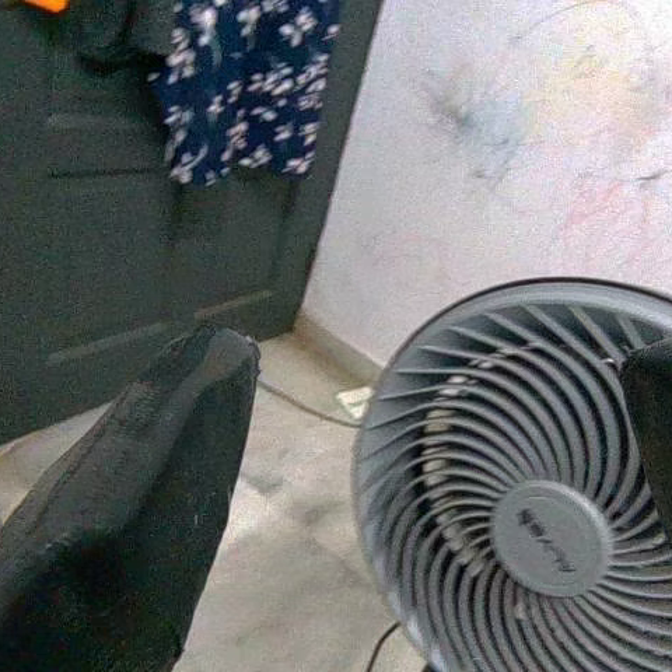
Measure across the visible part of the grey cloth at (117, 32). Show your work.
Actual size ≈ 13.2 cm
Edges: (70, 32), (171, 32)
Size in the image = 171 − 70 = 101 px
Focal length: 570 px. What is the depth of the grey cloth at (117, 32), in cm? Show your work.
Distance = focal length × actual size / size in the image = 570 × 13.2 / 101 = 74.5 cm
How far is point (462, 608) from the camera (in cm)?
33.0
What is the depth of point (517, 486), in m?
0.300
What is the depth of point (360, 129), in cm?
124.8
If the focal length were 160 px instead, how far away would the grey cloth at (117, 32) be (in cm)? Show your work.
Distance = focal length × actual size / size in the image = 160 × 13.2 / 101 = 20.9 cm
